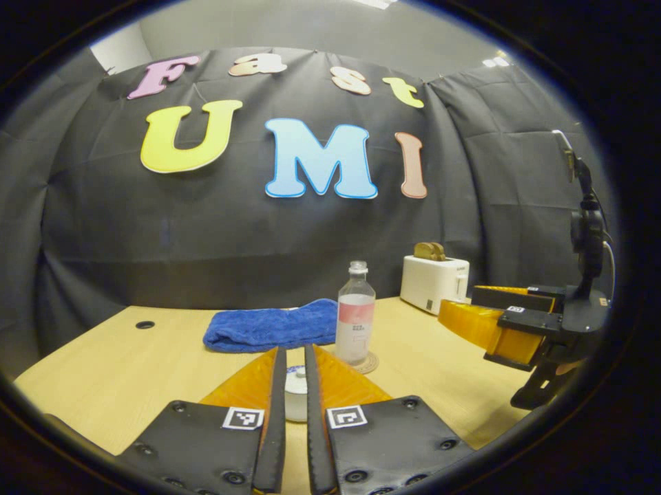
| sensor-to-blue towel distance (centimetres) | 44.6 |
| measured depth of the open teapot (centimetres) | Open teapot not found. |
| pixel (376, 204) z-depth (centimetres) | 76.7 |
